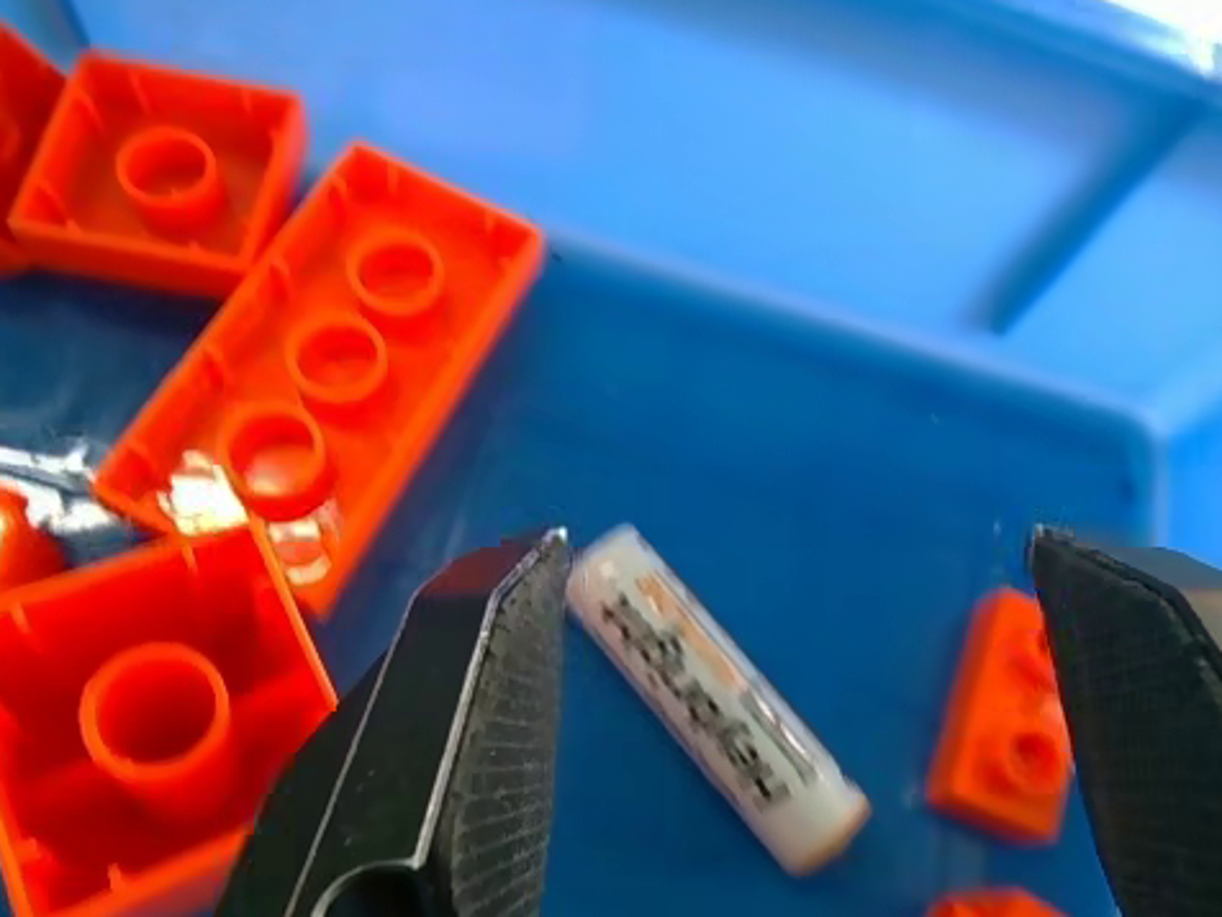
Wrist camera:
width of the battery: 0.5 in
est. length of the battery: 2.0 in
